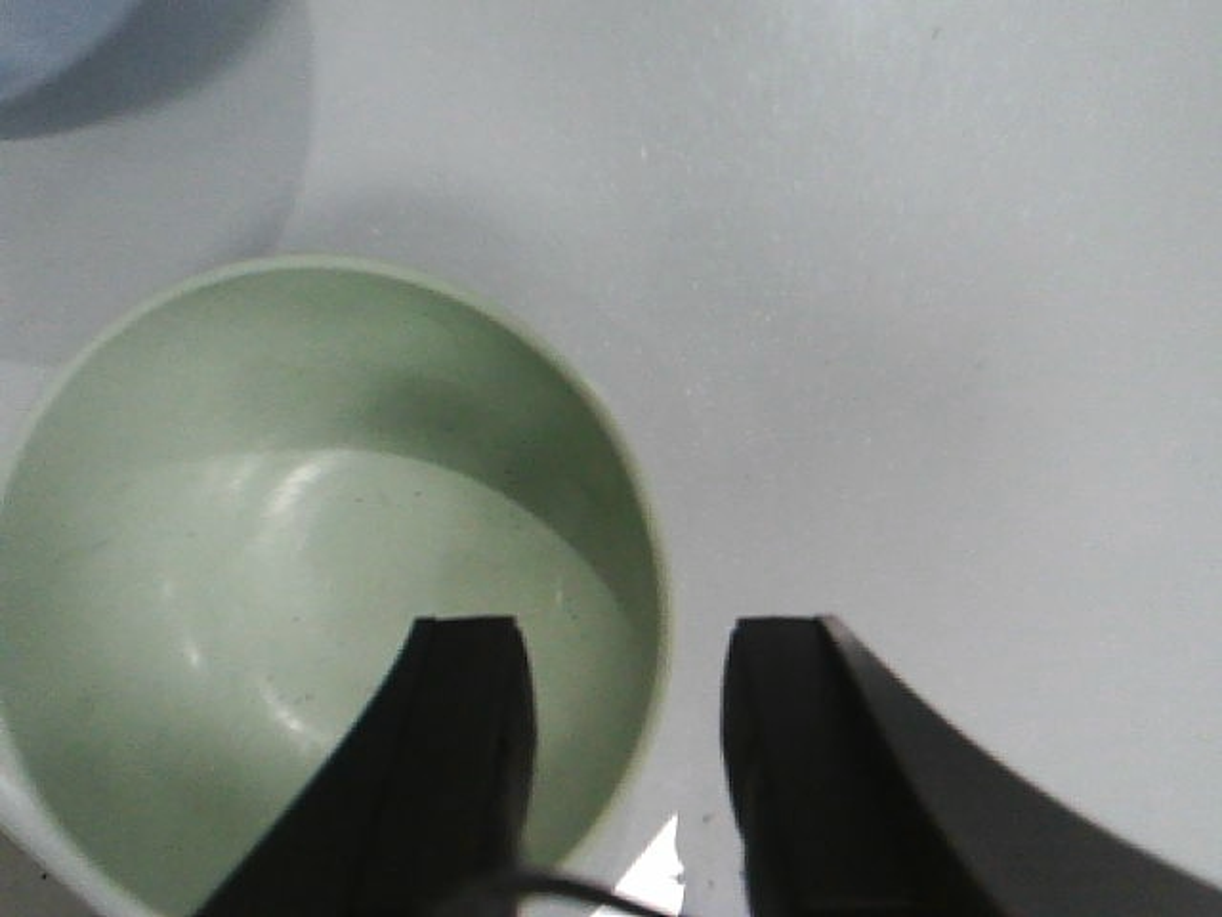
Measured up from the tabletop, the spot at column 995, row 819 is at 5.8 inches.
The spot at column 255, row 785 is 1.0 inches above the tabletop.
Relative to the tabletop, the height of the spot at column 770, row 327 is 0.0 inches.
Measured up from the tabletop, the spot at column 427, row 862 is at 5.9 inches.
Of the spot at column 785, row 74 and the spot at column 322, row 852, the spot at column 785, row 74 is lower.
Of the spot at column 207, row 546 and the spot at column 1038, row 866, the spot at column 207, row 546 is lower.
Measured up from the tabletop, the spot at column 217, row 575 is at 0.8 inches.
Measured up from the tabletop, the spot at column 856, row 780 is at 5.4 inches.
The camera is 8.7 inches above the tabletop.
